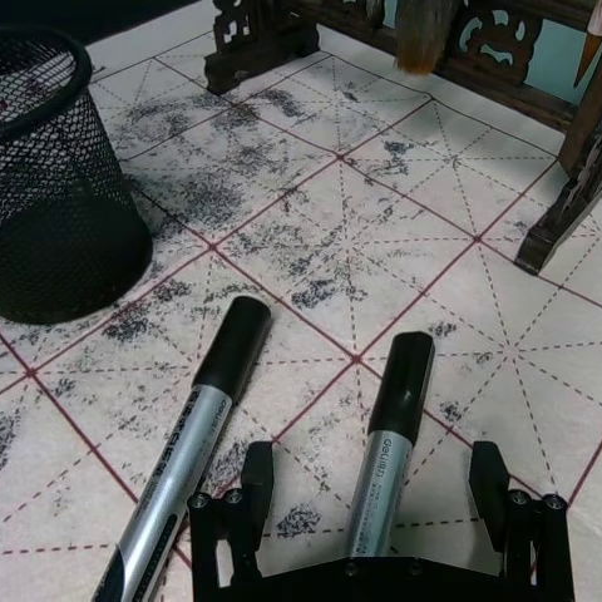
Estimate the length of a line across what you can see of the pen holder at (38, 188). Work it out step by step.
Physical size ≈ 12.5 cm
Edges: (52, 29), (52, 322)
Size in the image = 322 - 29 = 293 px
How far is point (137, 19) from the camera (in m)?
0.429
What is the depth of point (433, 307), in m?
0.239
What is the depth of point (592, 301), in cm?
24.3
